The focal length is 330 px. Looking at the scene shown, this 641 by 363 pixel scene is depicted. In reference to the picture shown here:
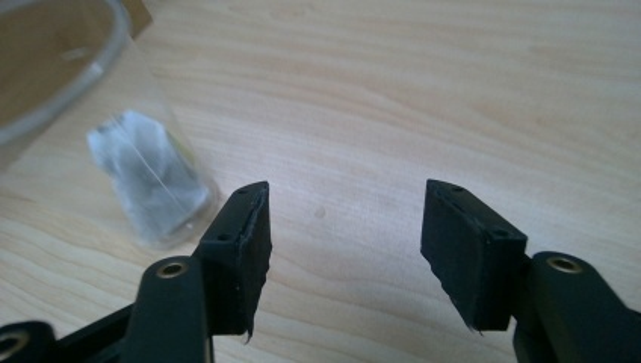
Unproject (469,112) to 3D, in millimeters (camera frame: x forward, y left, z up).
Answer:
(177, -81, 37)

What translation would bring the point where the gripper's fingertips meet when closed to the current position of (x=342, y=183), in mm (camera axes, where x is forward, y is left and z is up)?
(53, -2, 5)

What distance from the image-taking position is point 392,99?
189 mm

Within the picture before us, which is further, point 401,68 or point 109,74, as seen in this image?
point 109,74

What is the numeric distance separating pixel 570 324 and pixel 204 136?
185 mm

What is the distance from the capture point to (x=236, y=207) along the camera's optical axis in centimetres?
8.5

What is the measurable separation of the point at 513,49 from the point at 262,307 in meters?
0.202

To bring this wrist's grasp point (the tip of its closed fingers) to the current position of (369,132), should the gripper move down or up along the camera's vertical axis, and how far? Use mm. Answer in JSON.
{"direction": "up", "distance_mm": 33}

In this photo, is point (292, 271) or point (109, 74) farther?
point (109, 74)

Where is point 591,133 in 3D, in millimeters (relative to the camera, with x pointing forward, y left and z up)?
(161, -134, 23)

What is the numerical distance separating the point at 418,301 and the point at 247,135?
12.5cm

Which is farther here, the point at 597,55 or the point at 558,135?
the point at 597,55

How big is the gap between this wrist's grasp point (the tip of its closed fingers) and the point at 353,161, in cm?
6.2

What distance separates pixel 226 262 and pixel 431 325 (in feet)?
0.315

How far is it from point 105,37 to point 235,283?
252 mm

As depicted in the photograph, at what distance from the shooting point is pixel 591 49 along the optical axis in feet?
0.616

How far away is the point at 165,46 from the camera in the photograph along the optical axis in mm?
247

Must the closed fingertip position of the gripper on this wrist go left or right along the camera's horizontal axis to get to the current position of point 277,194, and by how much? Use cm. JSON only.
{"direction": "left", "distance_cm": 3.0}

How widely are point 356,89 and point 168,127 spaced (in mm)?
117

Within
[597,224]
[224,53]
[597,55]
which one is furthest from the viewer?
[224,53]

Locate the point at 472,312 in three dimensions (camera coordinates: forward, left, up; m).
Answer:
(0.073, -0.034, -0.029)

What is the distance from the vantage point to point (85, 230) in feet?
0.563

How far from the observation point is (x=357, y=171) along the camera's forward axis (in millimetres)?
168

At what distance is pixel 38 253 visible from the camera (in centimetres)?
16.8

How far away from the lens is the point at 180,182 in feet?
0.507

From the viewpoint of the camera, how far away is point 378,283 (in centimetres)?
13.9

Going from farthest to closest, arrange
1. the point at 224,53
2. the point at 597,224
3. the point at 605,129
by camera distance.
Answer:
the point at 224,53 > the point at 605,129 > the point at 597,224
